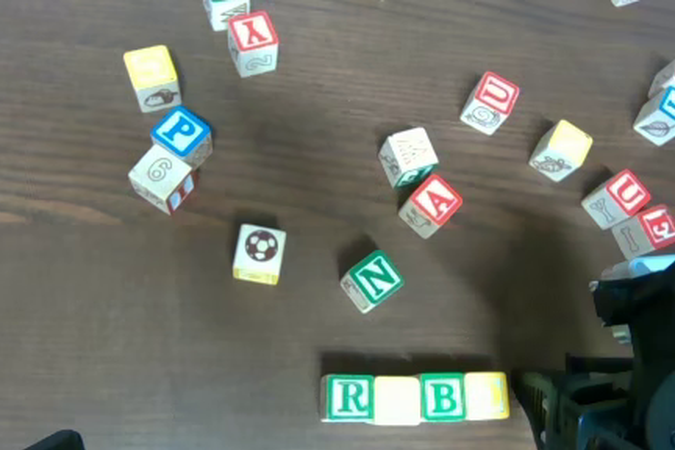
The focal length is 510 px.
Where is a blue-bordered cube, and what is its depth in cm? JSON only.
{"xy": [180, 133], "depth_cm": 34.0}
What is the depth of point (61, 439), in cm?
8.9
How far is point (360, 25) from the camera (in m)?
0.421
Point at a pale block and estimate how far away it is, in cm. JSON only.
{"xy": [253, 41], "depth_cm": 36.6}
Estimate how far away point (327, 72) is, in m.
0.405
